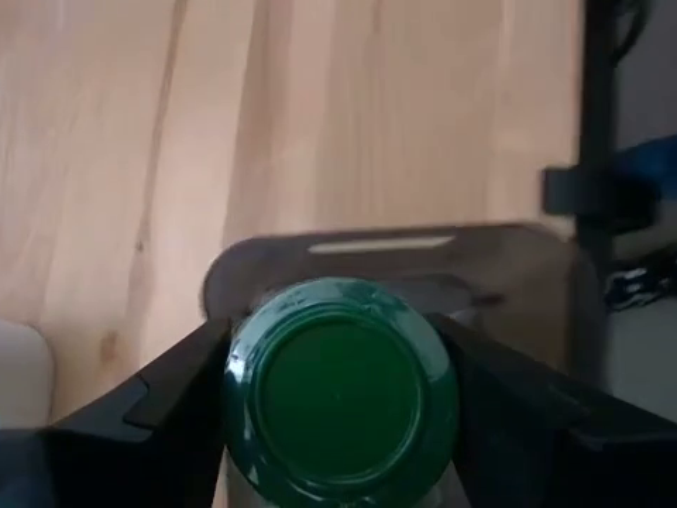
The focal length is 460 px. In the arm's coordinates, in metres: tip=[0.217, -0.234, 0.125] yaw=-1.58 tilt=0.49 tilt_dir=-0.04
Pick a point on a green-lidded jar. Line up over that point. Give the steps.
Green-lidded jar: pixel (342, 381)
Spot straight below the gripper: (321, 338)
Offset right in the picture ≈ 0.001 m
Offset up in the picture ≈ -0.006 m
Picture right, in the arm's axes = (cos(yaw), sin(yaw)) = (cos(-1.58), sin(-1.58)) = (-0.009, -1.000)
Picture up, in the arm's axes = (-sin(yaw), cos(yaw)) = (1.000, -0.009)
Move = offset right × picture right + offset up × picture up = 0.001 × (-0.009, -1.000) + (-0.006) × (1.000, -0.009) = (-0.006, -0.001) m
Goal = tip + move = (0.217, -0.234) + (-0.006, -0.001) = (0.211, -0.235) m
Distance to move = √((-0.006)² + (-0.001)²) = 0.006 m
Lined up to begin with (within 0.02 m)? 0.006 < 0.02, so yes
